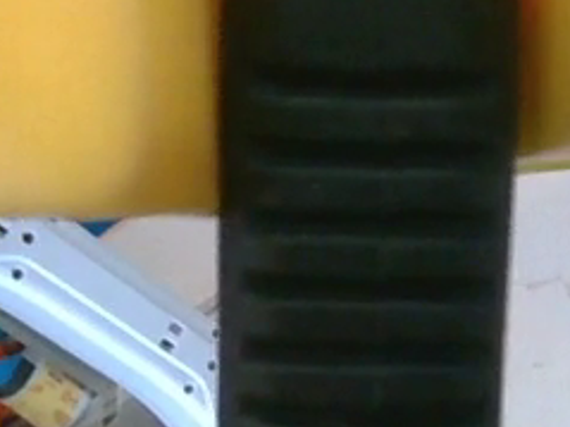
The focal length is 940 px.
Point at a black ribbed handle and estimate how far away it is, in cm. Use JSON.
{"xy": [366, 79], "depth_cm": 4.6}
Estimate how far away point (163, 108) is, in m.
0.048
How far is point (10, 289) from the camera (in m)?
0.459
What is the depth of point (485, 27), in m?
0.045
